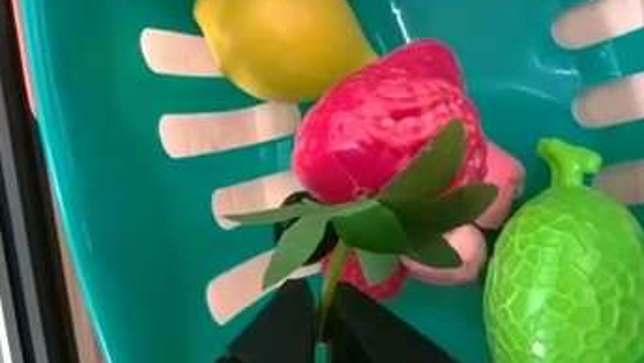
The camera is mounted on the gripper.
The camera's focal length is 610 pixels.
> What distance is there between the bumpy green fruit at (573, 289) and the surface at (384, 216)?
3.6 inches
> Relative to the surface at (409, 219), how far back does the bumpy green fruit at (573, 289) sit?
2.6 inches
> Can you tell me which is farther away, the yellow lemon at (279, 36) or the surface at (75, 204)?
The yellow lemon at (279, 36)
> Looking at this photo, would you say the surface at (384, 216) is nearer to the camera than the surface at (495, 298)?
Yep
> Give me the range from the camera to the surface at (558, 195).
7.1 inches
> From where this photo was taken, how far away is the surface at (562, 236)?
6.7 inches
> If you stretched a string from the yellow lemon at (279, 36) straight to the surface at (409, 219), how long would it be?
4.1 inches
